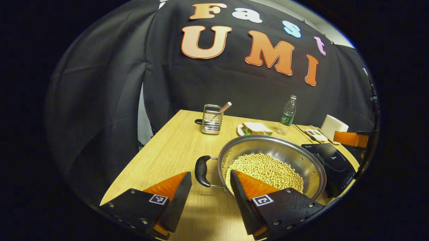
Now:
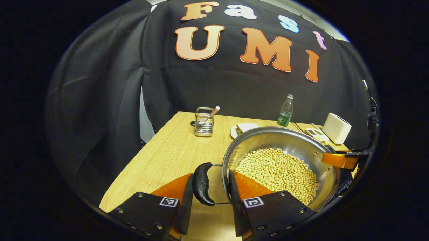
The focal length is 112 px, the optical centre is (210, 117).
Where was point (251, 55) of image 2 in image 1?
[255, 57]
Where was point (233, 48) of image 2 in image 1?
[239, 50]
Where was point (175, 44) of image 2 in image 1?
[181, 41]
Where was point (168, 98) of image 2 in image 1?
[168, 97]
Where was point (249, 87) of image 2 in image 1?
[252, 88]
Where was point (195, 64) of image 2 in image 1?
[200, 63]
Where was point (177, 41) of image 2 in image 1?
[183, 39]
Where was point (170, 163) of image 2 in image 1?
[179, 161]
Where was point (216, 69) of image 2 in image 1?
[220, 69]
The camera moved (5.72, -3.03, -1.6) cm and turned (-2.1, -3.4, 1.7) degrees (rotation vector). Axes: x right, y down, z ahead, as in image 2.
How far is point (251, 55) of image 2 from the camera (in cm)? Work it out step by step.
Same point in image 1: (255, 57)
Lens distortion: too large to triangulate
Depth by eye ≈ 57.3 cm
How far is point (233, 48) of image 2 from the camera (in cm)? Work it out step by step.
Same point in image 1: (239, 50)
Lens distortion: too large to triangulate
Depth by eye ≈ 56.9 cm
